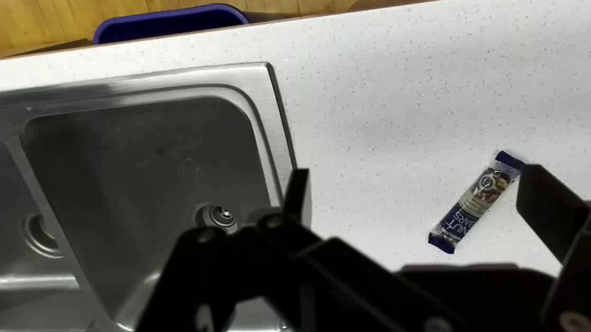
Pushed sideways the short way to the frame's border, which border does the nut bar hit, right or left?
Right.
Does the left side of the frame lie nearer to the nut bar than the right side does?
No.
